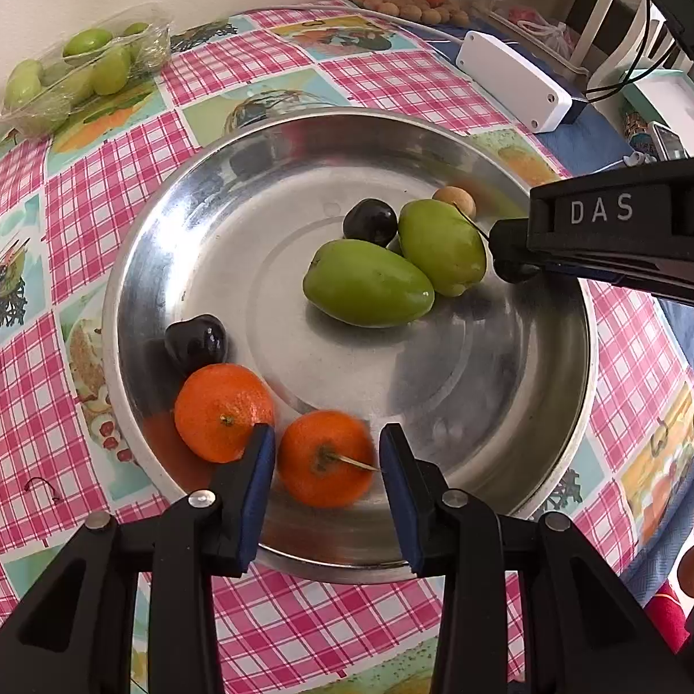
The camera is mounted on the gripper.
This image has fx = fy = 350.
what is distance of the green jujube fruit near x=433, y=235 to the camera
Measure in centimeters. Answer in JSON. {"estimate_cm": 14.9}
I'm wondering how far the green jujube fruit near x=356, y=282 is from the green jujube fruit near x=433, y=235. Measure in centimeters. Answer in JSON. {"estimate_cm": 4.5}
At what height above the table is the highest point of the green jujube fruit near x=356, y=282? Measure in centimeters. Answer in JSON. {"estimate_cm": 3.3}
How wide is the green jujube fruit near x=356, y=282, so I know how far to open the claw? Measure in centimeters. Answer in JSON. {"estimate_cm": 3.6}
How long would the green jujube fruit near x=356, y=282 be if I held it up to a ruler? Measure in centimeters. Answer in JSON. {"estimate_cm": 5.3}
